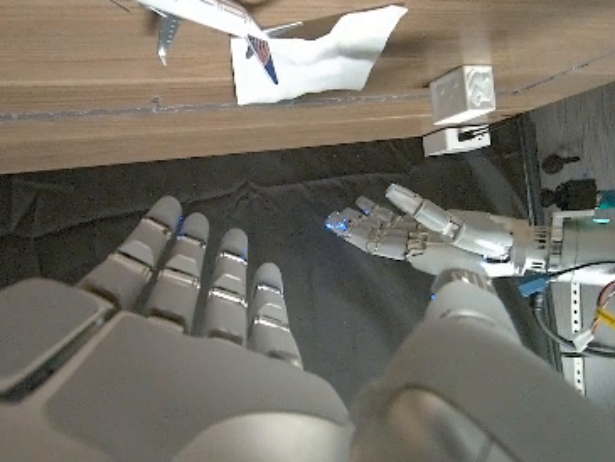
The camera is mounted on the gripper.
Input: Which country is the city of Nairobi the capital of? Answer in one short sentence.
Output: Nairobi is the capital of Kenya.
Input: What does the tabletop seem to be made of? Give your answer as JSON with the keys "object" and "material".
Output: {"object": "tabletop", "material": "wood or wood-look laminate"}
Input: How much distance separates the camera from the spot at column 154, row 107?
Output: 42.4cm
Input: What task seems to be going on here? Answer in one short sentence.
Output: You seem to be getting ready to handle the items on the table, such as the model airplane and the white sheet.
Input: What's the z-distance of the spot at column 351, row 27 from the camera?
Output: 34.4cm
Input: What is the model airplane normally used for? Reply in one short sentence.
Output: It is normally used for display or as a toy.
Input: Depth-wise, the tissue at column 320, row 51 or the spot at column 64, row 253: which comes first?
Output: The tissue at column 320, row 51
